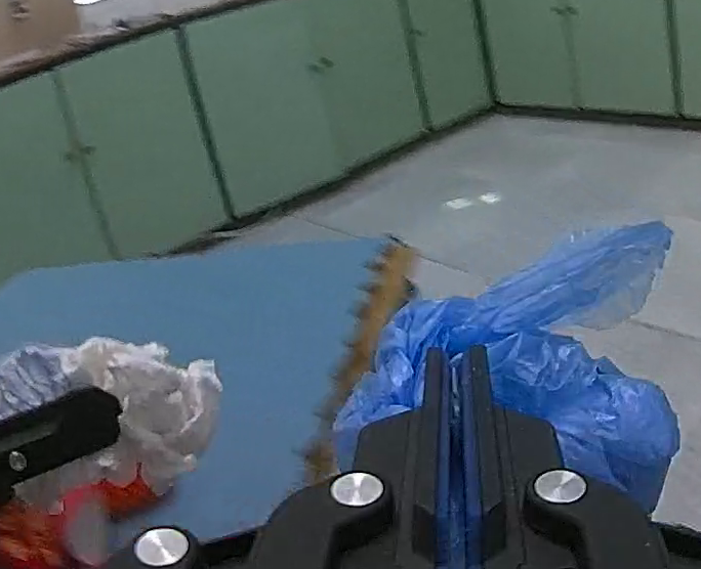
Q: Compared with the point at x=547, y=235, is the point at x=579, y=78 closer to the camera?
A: no
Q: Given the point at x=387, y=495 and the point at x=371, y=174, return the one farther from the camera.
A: the point at x=371, y=174
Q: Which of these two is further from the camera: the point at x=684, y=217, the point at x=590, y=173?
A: the point at x=590, y=173
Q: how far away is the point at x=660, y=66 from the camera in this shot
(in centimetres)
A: 201 cm
